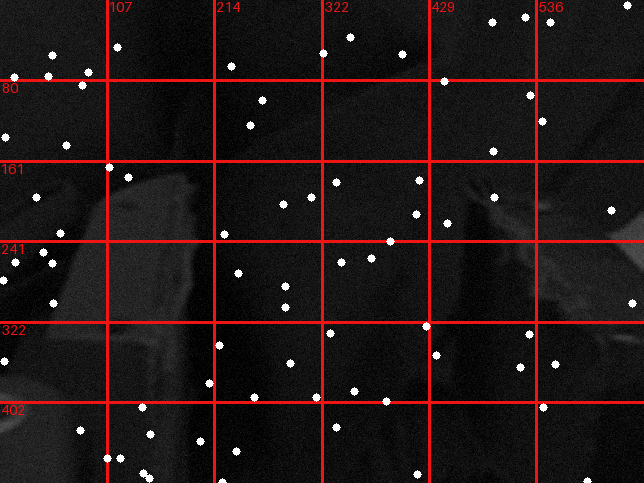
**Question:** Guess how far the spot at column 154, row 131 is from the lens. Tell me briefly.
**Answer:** Roughly 17.4 cm from the viewpoint.

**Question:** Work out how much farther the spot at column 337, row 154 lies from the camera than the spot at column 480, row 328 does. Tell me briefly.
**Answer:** About 4.7 cm.

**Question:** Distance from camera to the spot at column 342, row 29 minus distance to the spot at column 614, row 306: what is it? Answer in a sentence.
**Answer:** The spot at column 342, row 29 is farther by 7.9 cm.

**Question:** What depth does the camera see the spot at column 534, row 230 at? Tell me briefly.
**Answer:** About 9.8 cm from the camera.

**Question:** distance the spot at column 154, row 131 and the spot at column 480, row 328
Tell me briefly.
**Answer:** About 8.7 cm, straight-line.

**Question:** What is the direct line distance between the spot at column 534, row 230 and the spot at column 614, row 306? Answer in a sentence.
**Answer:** I'd say 1.8 cm.

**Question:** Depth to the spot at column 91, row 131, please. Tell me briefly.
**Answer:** Looks like 16.7 cm.

